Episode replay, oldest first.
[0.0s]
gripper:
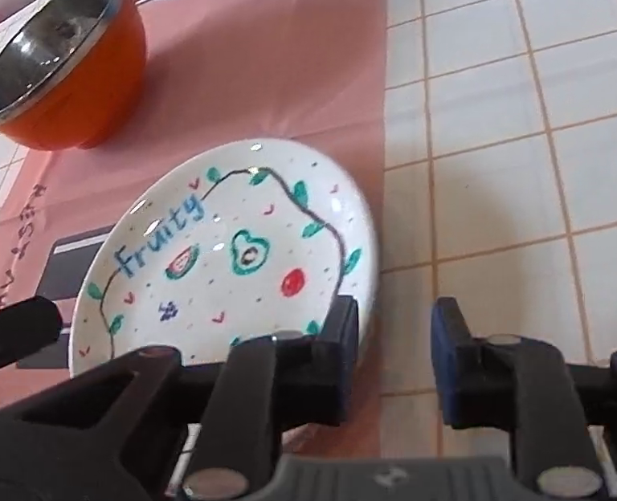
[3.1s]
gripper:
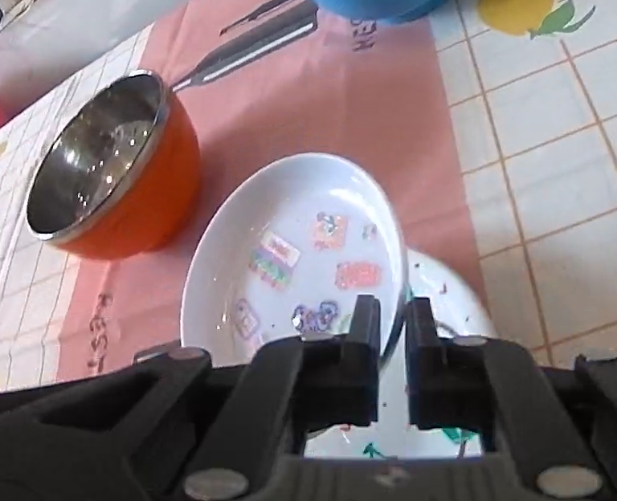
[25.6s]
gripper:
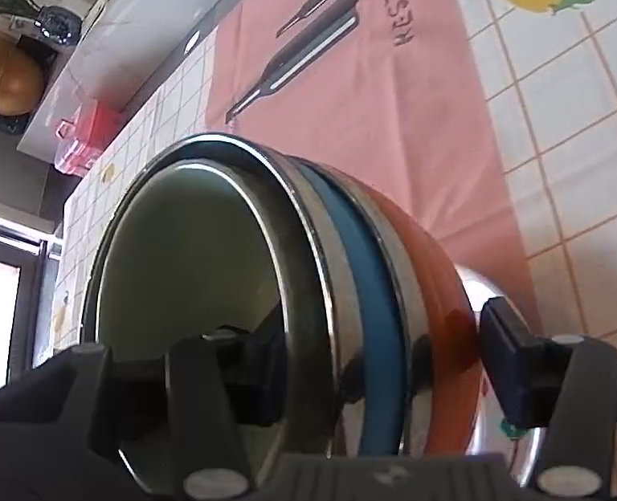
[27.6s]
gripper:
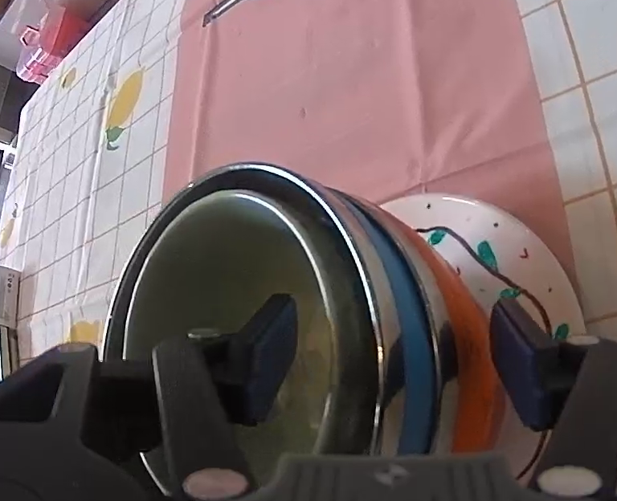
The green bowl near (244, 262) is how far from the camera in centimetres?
16.5 cm
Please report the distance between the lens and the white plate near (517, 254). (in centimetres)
20.6 cm
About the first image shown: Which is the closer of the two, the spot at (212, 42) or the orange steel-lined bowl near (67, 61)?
the orange steel-lined bowl near (67, 61)
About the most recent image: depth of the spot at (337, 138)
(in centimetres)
31.8 cm
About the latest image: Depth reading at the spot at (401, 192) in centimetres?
27.8 cm
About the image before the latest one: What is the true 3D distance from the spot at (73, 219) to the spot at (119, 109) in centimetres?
146.3 cm
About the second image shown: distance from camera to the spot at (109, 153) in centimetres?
38.7 cm
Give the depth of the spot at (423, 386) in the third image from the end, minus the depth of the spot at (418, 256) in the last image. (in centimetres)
-4.7 cm
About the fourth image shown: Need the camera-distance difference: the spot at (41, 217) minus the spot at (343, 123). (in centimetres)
32.9 cm
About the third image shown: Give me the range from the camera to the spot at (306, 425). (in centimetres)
11.1 cm
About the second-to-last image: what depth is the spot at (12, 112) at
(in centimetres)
225.8 cm
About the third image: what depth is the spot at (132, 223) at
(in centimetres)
17.4 cm
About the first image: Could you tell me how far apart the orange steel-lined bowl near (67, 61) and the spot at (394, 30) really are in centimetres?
17.8 cm
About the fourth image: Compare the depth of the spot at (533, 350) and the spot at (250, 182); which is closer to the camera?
the spot at (533, 350)
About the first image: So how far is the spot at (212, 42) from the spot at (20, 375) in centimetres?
23.4 cm
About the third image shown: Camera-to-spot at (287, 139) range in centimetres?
45.3 cm
